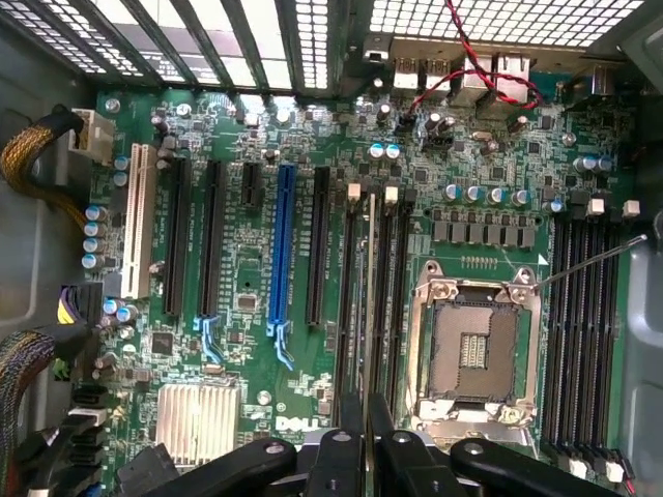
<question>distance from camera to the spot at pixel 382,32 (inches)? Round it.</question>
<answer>8 inches.</answer>
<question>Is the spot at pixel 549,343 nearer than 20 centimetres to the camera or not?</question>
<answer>No.</answer>
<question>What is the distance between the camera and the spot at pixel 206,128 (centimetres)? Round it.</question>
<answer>24 centimetres.</answer>
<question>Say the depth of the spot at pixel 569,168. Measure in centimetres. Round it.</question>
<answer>24 centimetres.</answer>
